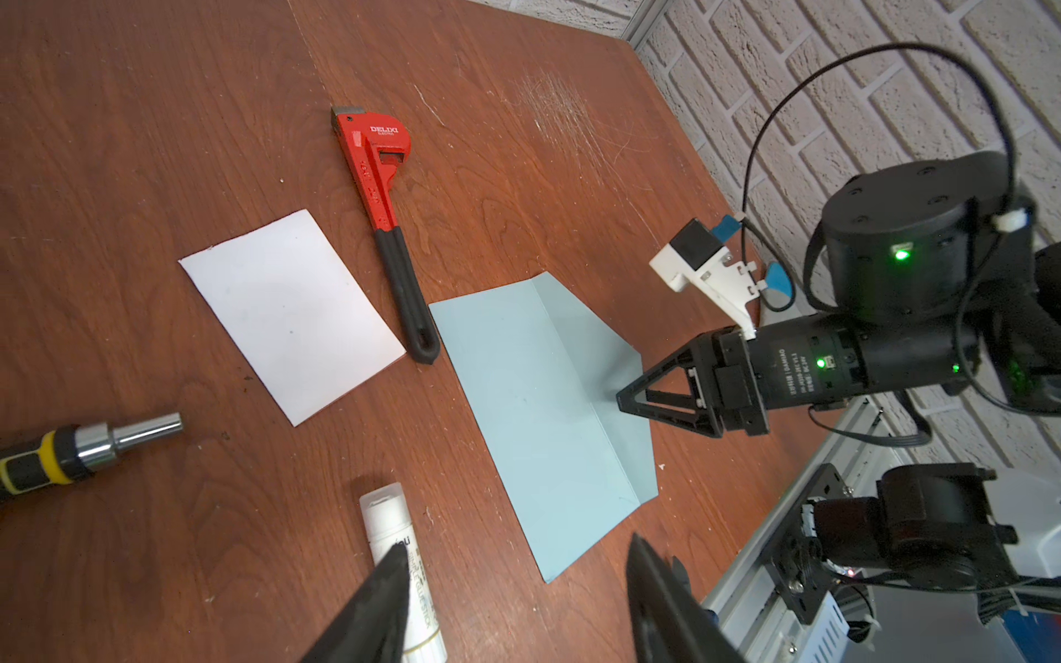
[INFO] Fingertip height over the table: 0.180 m
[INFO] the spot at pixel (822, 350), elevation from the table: 0.166 m
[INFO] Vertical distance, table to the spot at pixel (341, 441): 0.000 m
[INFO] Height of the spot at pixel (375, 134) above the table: 0.021 m
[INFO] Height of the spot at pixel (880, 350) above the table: 0.190 m
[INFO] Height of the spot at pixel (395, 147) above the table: 0.021 m
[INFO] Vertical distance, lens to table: 0.276 m
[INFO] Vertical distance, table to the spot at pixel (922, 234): 0.236 m
